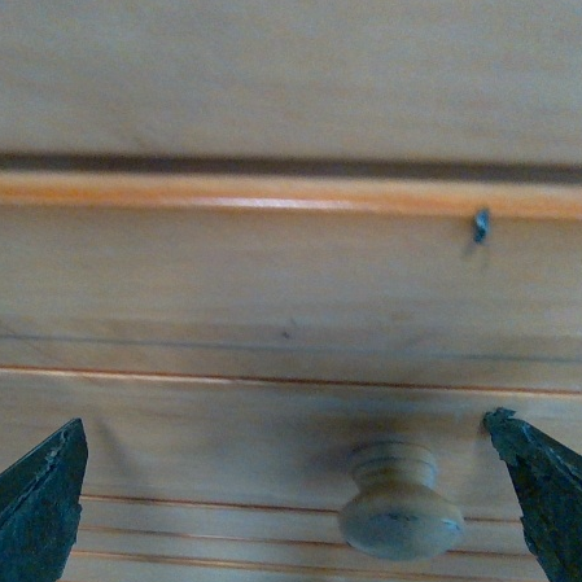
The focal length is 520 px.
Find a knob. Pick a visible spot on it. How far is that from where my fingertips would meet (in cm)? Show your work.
Where the fingertips would meet: at (285, 430), depth ≈ 10.0 cm
Knob: at (401, 503), depth ≈ 9.9 cm
Ahead = object depth − fingertip depth = 9.9 − 10.0 = -0.1 cm
Right of the fingertips ≈ 2.2 cm
Down from the fingertips ≈ 1.4 cm
Total distance = √(ahead² + right² + down²) = √((-0.1)² + 2.2² + 1.4²) = 2.6 cm
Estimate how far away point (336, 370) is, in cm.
8.6
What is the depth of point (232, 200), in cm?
6.1
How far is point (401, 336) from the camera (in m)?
0.078
